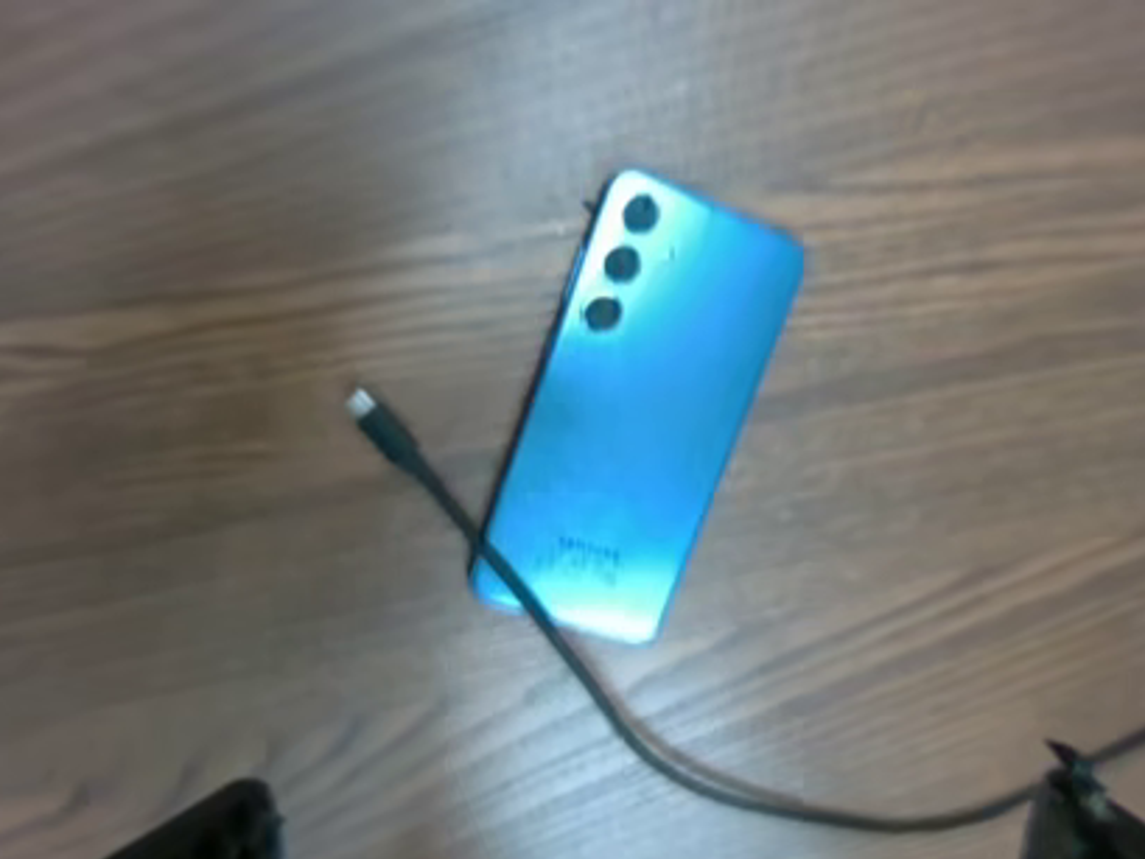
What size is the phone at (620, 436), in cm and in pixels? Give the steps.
True size ≈ 15.4 cm
Edge pixels: (550, 610), (715, 203)
Size in pixels = √((715 - 550)² + (610 - 203)²) = 439 px
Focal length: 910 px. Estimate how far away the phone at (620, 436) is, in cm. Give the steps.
Distance from the camera = focal length · true size / size in pixels = 910 · 15.4 / 439 = 31.9 cm
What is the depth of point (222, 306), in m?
0.288
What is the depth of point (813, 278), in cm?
32.6
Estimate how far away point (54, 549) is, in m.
0.300
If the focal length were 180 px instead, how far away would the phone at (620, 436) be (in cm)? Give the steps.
Distance from the camera = focal length · true size / size in pixels = 180 · 15.4 / 439 = 6.3 cm
